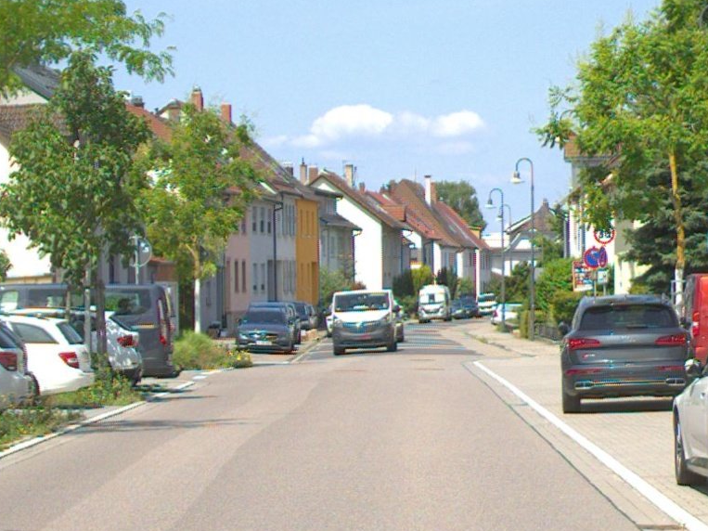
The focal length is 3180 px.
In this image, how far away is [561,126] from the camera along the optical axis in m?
49.9

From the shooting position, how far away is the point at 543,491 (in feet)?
84.8

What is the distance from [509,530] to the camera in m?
21.5

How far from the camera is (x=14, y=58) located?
124 ft

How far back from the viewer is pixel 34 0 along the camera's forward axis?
123 feet

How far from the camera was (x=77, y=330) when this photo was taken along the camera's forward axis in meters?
48.8

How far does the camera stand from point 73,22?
37.9 metres

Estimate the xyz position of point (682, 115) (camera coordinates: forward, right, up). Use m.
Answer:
(48.04, 4.97, 2.26)

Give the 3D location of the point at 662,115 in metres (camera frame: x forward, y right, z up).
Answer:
(47.53, 4.62, 2.23)

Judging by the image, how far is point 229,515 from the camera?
75.0ft

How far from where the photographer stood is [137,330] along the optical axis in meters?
55.9

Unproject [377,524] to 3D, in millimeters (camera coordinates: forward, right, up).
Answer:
(21904, 162, -1774)
